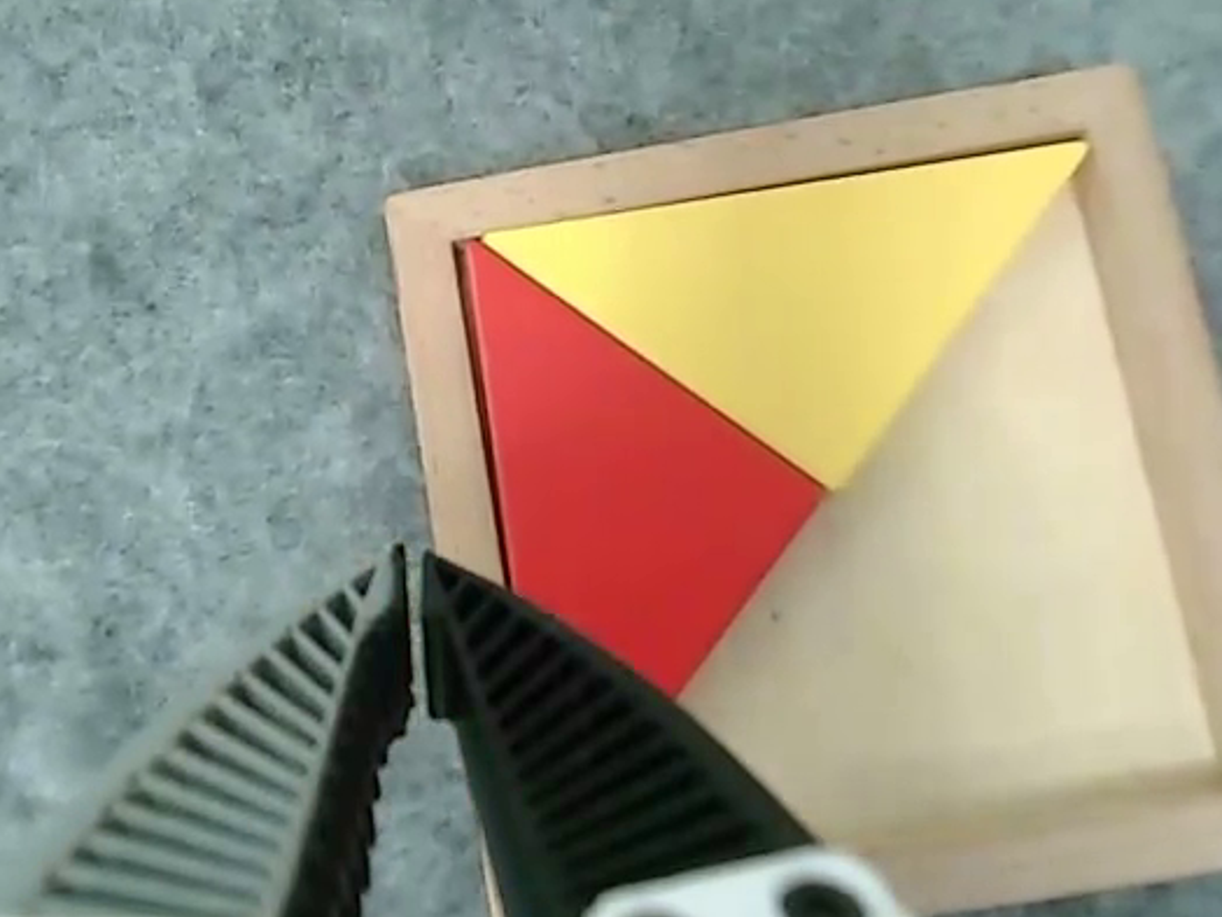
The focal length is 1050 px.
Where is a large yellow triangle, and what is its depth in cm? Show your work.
Position in the image: (801, 304)
Edges: (782, 188), (830, 485)
Size in pixels = √((830 − 782)² + (485 − 188)²) = 301 px
Actual size ≈ 4.7 cm
Depth = focal length × actual size / size in pixels = 1050 × 4.7 / 301 = 16.4 cm
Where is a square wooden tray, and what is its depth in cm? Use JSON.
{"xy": [1155, 421], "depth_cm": 16.4}
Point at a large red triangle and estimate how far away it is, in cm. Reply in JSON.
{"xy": [626, 479], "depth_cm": 16.1}
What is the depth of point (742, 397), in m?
0.162
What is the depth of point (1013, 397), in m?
0.168
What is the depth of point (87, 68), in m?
0.187
